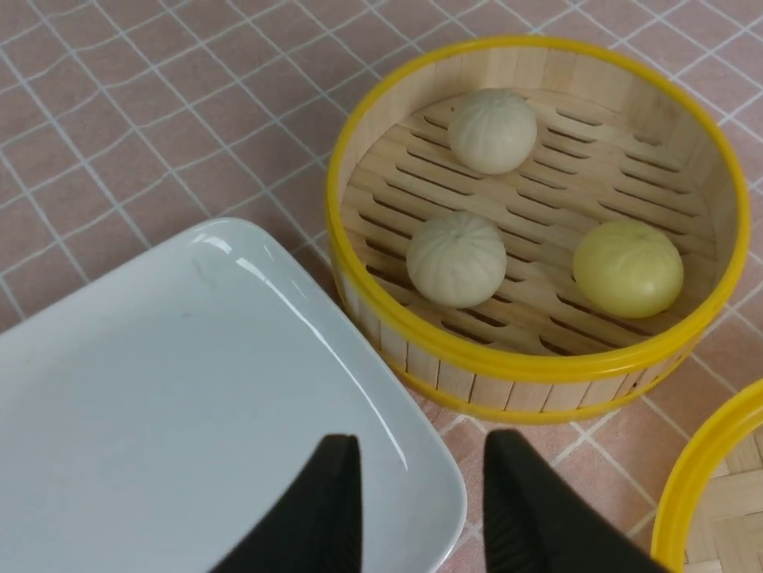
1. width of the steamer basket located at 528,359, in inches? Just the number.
8
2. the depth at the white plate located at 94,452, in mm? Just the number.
378
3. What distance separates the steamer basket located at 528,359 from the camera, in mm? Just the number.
333
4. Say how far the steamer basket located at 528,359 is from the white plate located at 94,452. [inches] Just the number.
9
